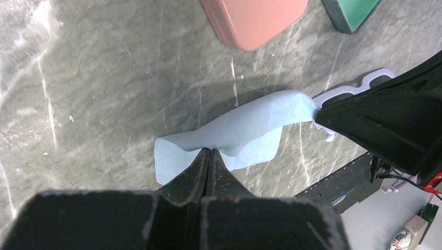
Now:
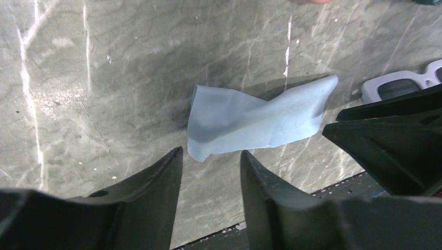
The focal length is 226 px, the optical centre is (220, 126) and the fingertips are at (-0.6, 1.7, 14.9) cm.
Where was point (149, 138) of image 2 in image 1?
[118, 179]
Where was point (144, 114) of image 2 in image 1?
[110, 159]
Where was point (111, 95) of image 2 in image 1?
[77, 148]
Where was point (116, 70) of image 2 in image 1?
[79, 126]
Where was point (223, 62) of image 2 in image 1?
[177, 105]
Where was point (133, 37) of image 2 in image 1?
[91, 97]
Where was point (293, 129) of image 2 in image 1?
[254, 153]
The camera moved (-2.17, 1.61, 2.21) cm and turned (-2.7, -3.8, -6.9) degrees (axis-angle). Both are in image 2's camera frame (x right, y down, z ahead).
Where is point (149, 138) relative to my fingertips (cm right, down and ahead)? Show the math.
Same point in image 1: (118, 179)
Lens distortion: small
With the camera's turn undone = (118, 179) rotated by (2.7, 3.8, 6.9) degrees = (132, 155)
Shift in x = 132 - 149 = -17 px
Pixels from centre = 132 - 220 = -88 px
Depth = (focal length * move right - pixels from centre * move ahead) / shift = (226 * (-2.17) - (-88) * 2.21) / (-17) = (-490.42 - (-194.48)) / (-17) = -295.94 / (-17) = 17.4 cm
Right of the camera = (x - centre x) * depth / focal length = (149 - 220) * 17.4 / 226 = -5.5 cm
Down from the camera = (y - centre y) * depth / focal length = (138 - 126) * 17.4 / 226 = 0.9 cm
Offset = (right, down, depth) - fingertips = (-5.5, 0.9, 17.4) - (-0.6, 1.7, 14.9) = (-4.9, -0.8, 2.5) cm
Between the fingers? no
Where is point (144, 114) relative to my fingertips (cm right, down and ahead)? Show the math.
Same point in image 1: (110, 159)
Lens distortion: small
With the camera's turn undone = (110, 159) rotated by (2.7, 3.8, 6.9) degrees = (126, 135)
Shift in y = 135 - 114 = 21 px
Pixels from centre = 135 - 126 = 9 px
Depth = (focal length * move down - pixels from centre * move ahead) / shift = (226 * 1.61 - 9 * 2.21) / 21 = (363.86 - 19.89) / 21 = 343.97 / 21 = 16.4 cm
Right of the camera = (x - centre x) * depth / focal length = (144 - 220) * 16.4 / 226 = -5.5 cm
Down from the camera = (y - centre y) * depth / focal length = (114 - 126) * 16.4 / 226 = -0.9 cm
Offset = (right, down, depth) - fingertips = (-5.5, -0.9, 16.4) - (-0.6, 1.7, 14.9) = (-4.9, -2.6, 1.5) cm
Between the fingers? no
